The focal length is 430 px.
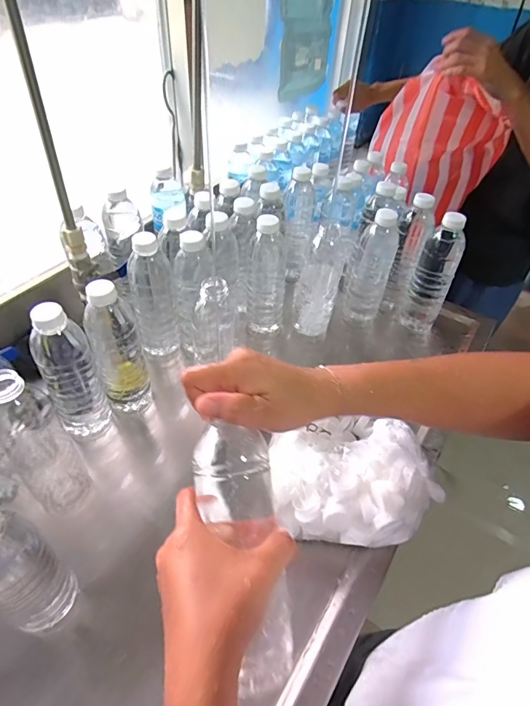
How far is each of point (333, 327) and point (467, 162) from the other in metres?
0.527

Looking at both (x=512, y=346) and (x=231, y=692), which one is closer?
(x=231, y=692)

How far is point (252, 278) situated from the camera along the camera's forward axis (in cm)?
67.7

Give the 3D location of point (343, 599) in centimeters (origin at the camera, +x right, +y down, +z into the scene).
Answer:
(8.4, 26.3, 46.2)

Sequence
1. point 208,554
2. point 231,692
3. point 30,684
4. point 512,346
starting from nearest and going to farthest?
point 231,692, point 208,554, point 30,684, point 512,346

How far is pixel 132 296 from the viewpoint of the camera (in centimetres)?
61.0

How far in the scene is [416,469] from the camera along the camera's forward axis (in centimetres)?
50.8

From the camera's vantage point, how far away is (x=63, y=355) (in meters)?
0.481

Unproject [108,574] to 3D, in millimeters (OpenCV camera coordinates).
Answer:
(-173, 244, 477)

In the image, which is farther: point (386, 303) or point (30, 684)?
point (386, 303)

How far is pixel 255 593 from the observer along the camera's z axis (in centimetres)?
27.2

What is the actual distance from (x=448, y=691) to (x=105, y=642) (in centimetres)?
33.7

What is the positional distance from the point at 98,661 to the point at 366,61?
150.4cm

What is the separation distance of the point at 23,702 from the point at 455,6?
1686 millimetres

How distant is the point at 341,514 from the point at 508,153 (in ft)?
2.714

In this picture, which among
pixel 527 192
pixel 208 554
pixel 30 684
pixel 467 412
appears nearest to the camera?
pixel 208 554

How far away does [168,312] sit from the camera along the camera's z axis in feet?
2.096

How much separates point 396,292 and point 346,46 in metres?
0.898

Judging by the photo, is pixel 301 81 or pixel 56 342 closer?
pixel 56 342

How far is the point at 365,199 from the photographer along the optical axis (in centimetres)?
84.3

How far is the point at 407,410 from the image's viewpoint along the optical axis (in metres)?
0.363

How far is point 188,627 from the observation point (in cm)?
26.5

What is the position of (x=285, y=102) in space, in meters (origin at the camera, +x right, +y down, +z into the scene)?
(0.048, -0.604, 1.046)
